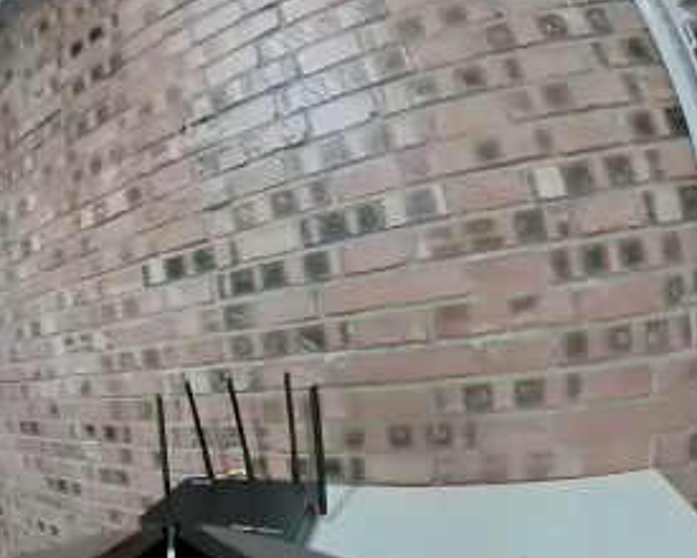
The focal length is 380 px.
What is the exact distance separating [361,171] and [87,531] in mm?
1126

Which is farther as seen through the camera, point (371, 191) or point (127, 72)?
point (127, 72)

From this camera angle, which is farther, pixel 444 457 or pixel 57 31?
pixel 57 31

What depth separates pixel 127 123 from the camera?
0.73m

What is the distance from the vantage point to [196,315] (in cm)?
69.8

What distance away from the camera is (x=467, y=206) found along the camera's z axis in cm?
62.3

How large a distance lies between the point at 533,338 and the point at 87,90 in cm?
104.8

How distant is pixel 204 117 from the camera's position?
0.70 m

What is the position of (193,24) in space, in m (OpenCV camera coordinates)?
(-0.270, -0.547, 0.704)

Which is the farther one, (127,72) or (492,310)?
(127,72)

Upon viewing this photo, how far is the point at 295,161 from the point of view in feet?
2.20

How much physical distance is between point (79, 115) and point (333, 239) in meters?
0.70

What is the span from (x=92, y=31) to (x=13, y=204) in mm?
531

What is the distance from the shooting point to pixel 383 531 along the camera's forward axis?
0.49 meters

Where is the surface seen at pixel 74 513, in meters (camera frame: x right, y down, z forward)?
(-0.718, 0.667, 0.747)

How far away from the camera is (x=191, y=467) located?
0.69 m

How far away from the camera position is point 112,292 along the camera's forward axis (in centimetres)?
73.3

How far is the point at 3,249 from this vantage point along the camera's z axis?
2.658 ft

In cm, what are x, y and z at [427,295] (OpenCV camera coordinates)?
(12.2, 2.4, 63.1)

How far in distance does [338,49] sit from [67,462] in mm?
1161

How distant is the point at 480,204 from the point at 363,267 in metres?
0.20
